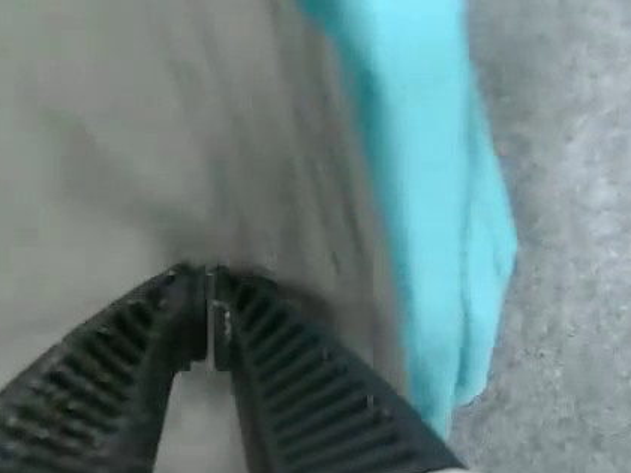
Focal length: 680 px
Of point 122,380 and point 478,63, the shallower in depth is point 122,380.
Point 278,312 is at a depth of five inches.
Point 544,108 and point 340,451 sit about six inches from each other.
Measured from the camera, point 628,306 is nine inches away.
